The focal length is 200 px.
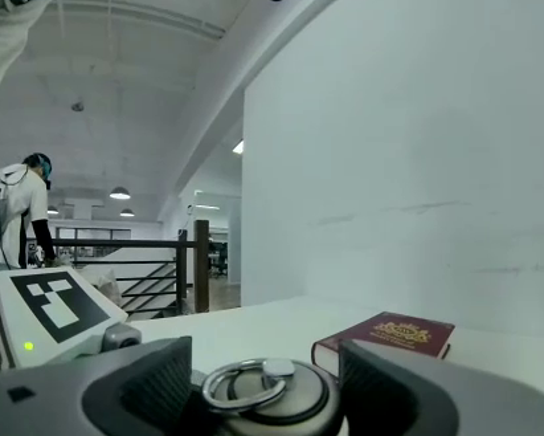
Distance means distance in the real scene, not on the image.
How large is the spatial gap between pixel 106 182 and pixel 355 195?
6193mm

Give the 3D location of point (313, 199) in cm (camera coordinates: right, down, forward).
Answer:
(16.0, -7.3, 77.7)

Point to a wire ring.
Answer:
(245, 383)

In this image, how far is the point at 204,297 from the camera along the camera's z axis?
2220 millimetres

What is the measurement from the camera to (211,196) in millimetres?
5220

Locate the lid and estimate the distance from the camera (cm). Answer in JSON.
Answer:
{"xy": [272, 418], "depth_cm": 4.6}

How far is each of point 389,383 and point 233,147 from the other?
15.109 ft

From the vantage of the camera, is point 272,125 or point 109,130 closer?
point 272,125

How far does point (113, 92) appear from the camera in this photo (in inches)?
102.04

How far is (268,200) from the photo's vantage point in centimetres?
104.0

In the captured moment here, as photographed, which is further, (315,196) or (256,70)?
(256,70)

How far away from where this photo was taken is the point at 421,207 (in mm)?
453

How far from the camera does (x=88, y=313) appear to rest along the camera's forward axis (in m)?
0.091

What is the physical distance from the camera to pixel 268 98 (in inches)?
44.83

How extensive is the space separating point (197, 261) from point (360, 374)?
2408 millimetres

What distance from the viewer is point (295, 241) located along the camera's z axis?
835 millimetres

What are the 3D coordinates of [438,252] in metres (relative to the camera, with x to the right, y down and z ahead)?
(0.404, 0.071, 0.403)

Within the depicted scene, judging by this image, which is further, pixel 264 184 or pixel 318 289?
pixel 264 184

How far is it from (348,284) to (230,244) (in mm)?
4941
